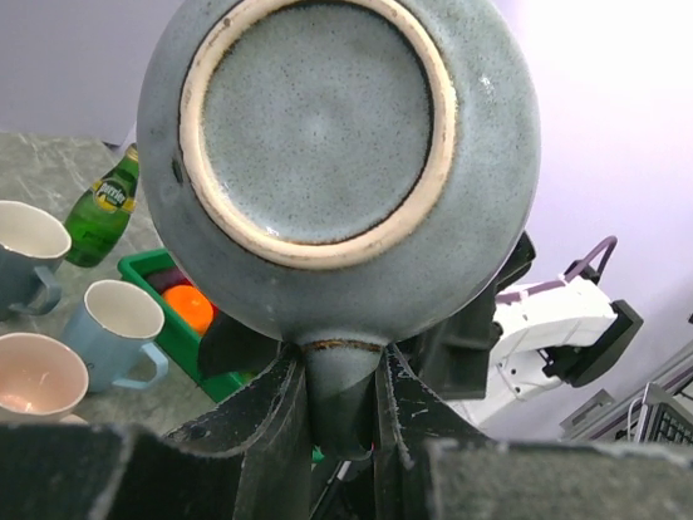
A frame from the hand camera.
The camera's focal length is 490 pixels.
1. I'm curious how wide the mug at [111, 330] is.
9.6cm
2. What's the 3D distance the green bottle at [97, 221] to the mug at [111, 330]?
22.7cm
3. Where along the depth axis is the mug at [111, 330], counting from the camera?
47.7cm
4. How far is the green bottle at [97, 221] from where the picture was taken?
63.5cm
